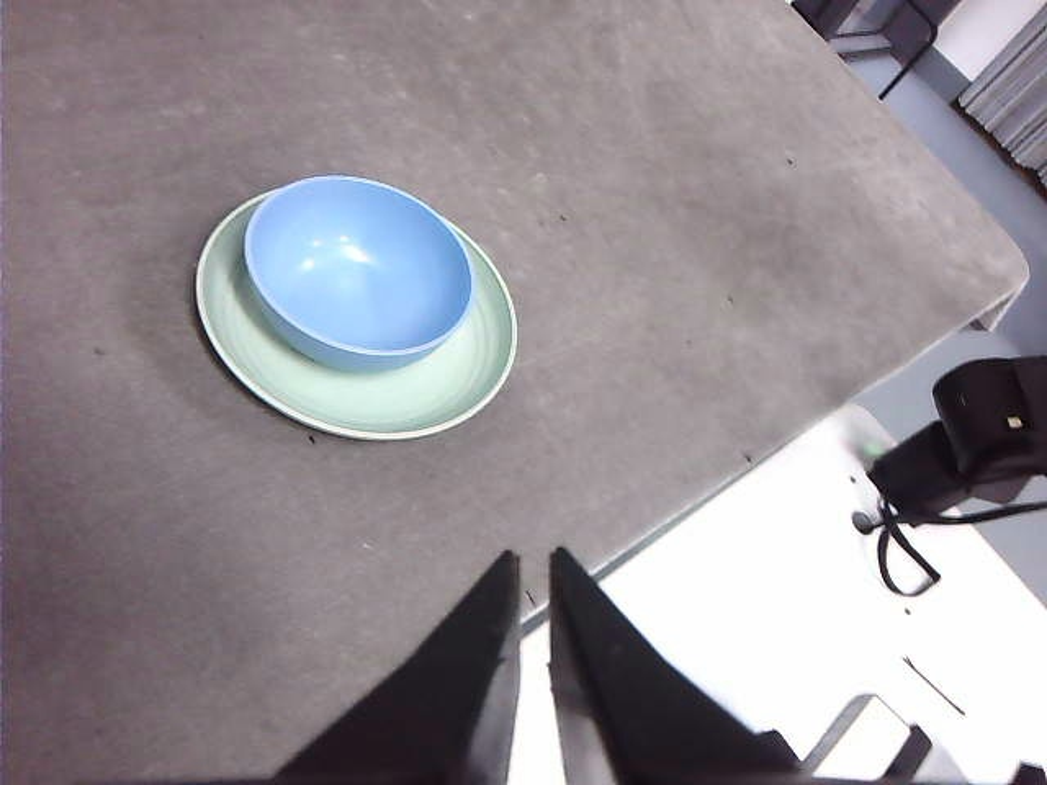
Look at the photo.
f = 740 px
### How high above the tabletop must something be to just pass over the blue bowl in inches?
about 2.1 in

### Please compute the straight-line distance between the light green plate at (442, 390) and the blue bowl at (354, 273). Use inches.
about 4.0 in

